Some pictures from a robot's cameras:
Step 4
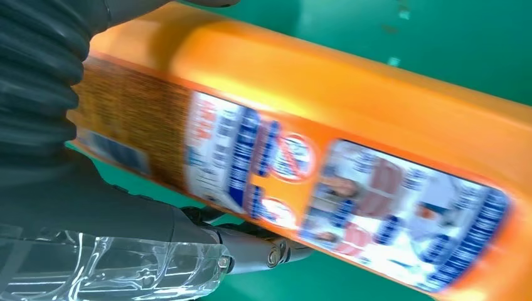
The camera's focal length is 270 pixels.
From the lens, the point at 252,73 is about 9.1 centimeters away.
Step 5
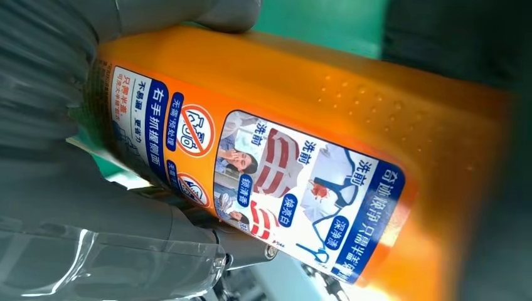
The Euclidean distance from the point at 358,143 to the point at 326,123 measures 1.0 centimeters.
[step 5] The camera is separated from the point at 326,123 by 7.4 centimeters.
